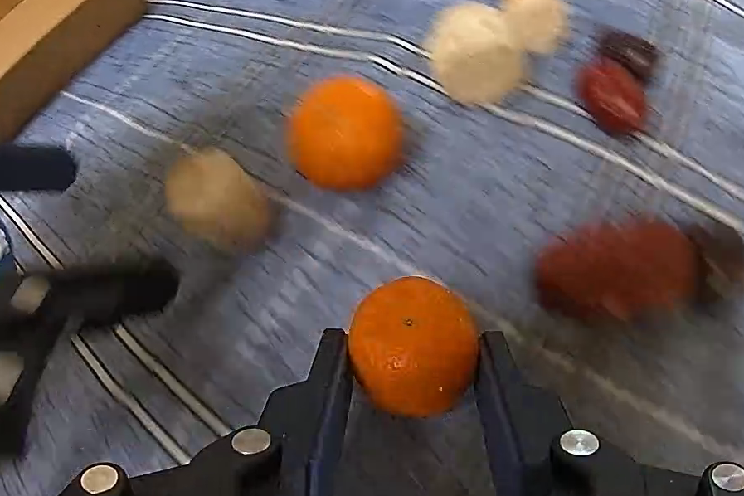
If they were matching objects, which would take up fewer pixels in this wrist-camera shot, the orange @ <413, 341> or the wrinkled red date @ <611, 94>? -> the wrinkled red date
If the wrinkled red date were dragged vertically to the bottom of the photo, would the bottom-right quarter contain it? -> yes
Would a person facing the camera see the orange @ <413, 341> to the right of the wrinkled red date? -> yes
